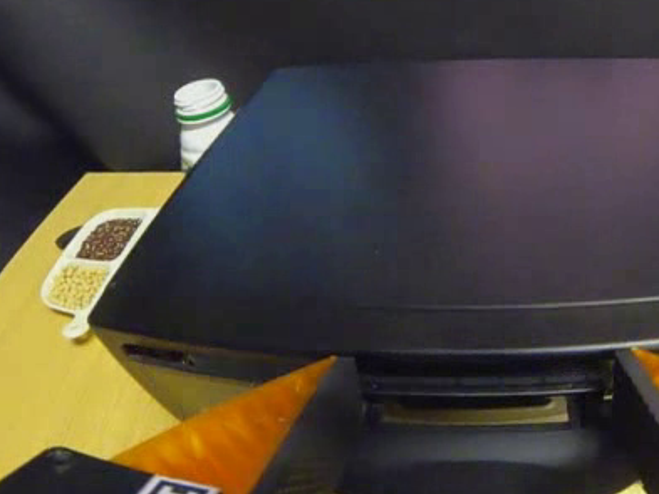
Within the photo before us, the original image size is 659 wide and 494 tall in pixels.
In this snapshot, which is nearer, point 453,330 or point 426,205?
point 453,330

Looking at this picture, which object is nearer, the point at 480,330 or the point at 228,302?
the point at 480,330

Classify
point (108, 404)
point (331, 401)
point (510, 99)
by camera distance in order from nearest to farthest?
point (331, 401) < point (510, 99) < point (108, 404)

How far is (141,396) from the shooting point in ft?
1.262

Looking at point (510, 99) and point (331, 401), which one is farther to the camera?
point (510, 99)

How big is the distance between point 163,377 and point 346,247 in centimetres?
9.2

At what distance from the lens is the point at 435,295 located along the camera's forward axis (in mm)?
167

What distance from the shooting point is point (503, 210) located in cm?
19.1

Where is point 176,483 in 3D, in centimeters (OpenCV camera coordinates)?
(-3.1, 5.1, 9.1)

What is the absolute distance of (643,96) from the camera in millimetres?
233

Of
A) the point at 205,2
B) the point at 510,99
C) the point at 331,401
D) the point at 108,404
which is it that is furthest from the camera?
the point at 205,2

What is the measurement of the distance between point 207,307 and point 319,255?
4.4 centimetres

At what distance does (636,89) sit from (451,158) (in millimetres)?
117

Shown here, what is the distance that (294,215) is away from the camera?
212mm

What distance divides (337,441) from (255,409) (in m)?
0.024

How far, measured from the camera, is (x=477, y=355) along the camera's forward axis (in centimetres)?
14.8

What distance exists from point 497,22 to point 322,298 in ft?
1.727

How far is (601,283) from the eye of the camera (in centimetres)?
15.5

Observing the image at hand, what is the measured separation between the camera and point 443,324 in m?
0.158

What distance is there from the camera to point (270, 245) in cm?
20.1

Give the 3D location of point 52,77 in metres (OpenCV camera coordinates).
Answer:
(-0.405, -0.234, 0.668)

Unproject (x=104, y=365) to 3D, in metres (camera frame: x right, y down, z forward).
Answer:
(-0.188, 0.116, 0.414)

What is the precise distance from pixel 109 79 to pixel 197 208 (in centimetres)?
55.6
